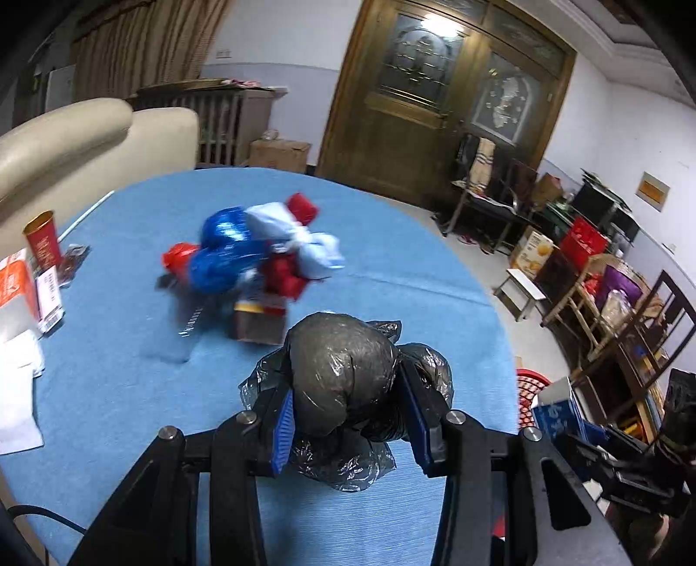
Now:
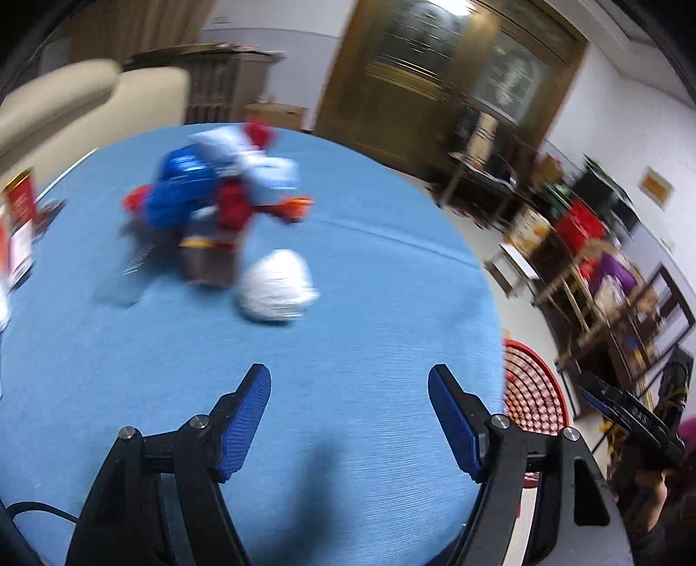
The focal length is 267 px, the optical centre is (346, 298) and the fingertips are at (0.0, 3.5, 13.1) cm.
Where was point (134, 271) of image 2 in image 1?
[189, 334]
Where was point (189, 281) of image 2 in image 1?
[237, 339]
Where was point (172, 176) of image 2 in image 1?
[219, 245]
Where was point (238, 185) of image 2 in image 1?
[291, 260]
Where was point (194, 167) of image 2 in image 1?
[239, 235]
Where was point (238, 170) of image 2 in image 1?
[293, 247]
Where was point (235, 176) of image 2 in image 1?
[291, 253]
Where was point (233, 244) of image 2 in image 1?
[283, 309]
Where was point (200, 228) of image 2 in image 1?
[248, 293]
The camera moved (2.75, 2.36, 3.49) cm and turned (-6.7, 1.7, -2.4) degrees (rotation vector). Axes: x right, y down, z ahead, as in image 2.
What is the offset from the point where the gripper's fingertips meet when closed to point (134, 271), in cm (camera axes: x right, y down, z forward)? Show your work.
In image 1: (189, 334)
Lens distortion: too large to triangulate
Depth ≈ 20.5 cm
Right of the camera ≈ -21.3 cm
Down from the camera ≈ -2.7 cm
From the fingertips = (right, down, depth) - fingertips = (-21.3, -2.7, 20.5) - (0.0, 3.5, 13.1) = (-21.3, -6.2, 7.4) cm
Between the fingers? no
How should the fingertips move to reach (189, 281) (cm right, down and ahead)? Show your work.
In image 1: (237, 339)
Lens distortion: too large to triangulate
Depth ≈ 22.1 cm
Right of the camera ≈ -14.9 cm
Down from the camera ≈ -1.6 cm
From the fingertips = (right, down, depth) - fingertips = (-14.9, -1.6, 22.1) - (0.0, 3.5, 13.1) = (-14.9, -5.1, 9.0) cm
Between the fingers? no
